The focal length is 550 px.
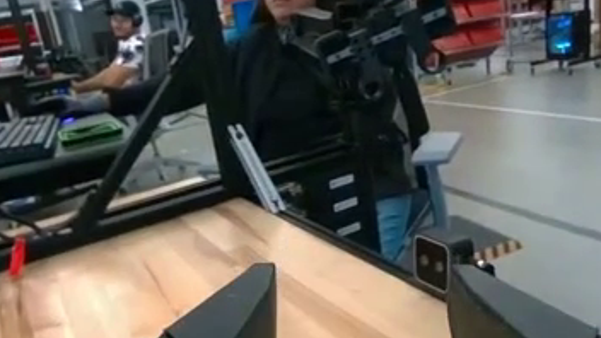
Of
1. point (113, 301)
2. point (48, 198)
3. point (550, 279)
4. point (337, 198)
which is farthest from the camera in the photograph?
point (550, 279)

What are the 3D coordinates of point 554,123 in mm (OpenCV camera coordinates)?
(1946, -345, 4194)

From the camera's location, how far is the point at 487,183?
3202 mm

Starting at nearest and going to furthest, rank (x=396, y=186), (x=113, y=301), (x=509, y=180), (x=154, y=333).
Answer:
(x=154, y=333) < (x=113, y=301) < (x=396, y=186) < (x=509, y=180)

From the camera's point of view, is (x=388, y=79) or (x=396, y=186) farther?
(x=396, y=186)

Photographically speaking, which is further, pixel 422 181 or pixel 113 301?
pixel 422 181

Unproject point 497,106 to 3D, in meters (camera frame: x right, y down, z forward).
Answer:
(1.762, -0.553, 4.909)

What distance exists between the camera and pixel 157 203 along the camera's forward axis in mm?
817

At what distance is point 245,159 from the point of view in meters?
0.787

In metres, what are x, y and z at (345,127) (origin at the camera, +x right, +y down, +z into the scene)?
(0.077, -0.070, 0.941)

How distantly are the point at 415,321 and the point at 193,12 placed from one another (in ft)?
1.686

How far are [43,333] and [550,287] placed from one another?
1.963 m

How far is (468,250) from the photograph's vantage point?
1.446 ft

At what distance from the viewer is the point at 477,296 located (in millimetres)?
89

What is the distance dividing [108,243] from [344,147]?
403 millimetres

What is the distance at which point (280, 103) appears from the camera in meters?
1.432

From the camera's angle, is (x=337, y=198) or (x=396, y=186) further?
(x=396, y=186)

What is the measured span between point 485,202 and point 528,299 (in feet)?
9.951

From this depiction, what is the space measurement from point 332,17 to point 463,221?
2.159 m

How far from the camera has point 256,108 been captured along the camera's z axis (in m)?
1.480

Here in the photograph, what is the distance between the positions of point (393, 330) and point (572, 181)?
9.726 feet

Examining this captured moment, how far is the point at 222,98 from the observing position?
788mm

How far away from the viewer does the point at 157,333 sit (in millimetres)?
486
